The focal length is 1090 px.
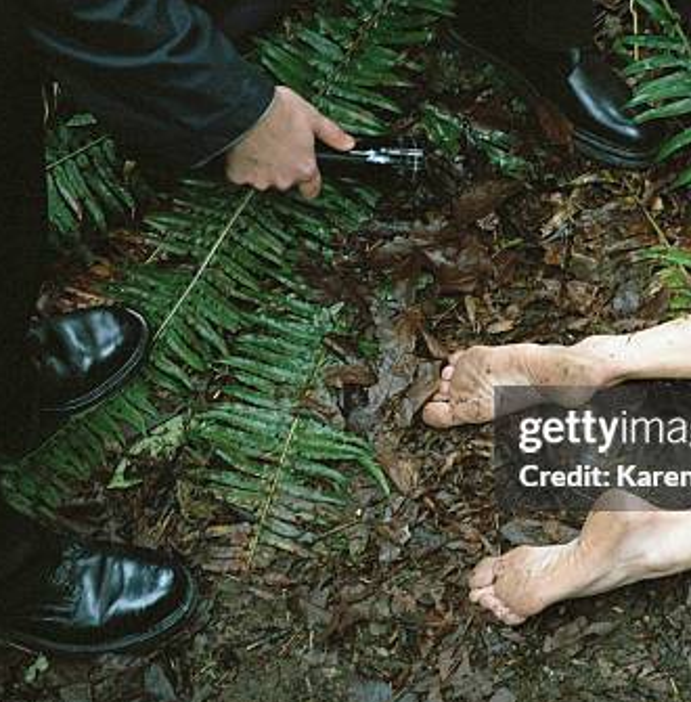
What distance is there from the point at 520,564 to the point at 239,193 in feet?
4.00

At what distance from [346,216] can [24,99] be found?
3.37 feet

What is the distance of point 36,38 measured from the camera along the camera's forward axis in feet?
7.78

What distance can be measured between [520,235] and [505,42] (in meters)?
0.54

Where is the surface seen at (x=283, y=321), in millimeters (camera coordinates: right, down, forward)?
(-169, -83, 2998)

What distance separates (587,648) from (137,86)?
1772 millimetres

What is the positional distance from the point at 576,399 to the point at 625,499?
0.29 m

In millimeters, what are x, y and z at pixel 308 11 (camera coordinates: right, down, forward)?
(-110, -1008, 3155)

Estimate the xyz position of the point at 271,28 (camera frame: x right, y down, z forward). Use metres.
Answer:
(-0.22, -0.95, 3.13)

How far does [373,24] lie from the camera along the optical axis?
9.95 feet

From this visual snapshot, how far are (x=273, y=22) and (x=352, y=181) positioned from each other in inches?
22.2

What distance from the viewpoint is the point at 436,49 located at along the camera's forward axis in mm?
3139

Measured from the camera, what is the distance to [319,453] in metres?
2.89

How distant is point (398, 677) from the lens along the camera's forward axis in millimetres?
2847

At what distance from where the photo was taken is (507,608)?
9.11ft

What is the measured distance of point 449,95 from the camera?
3129mm

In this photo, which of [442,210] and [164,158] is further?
[442,210]

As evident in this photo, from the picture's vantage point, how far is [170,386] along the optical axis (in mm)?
2965

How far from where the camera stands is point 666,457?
9.56 ft
